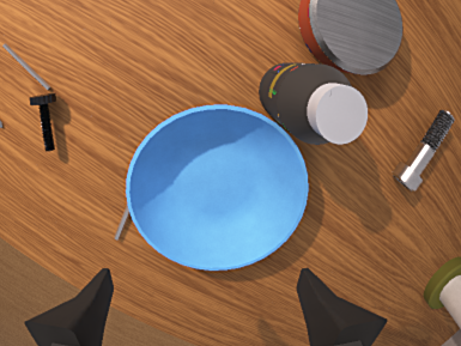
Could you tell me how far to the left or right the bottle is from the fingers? right by 5.3 cm
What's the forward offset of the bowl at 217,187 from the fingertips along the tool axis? about 12.4 cm
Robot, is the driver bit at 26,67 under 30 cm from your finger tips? yep
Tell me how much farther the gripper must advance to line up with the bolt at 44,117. about 11.8 cm
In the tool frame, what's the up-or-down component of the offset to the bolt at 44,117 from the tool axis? up by 6.0 cm
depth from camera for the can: about 16.7 cm
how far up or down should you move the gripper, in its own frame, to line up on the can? up by 13.8 cm
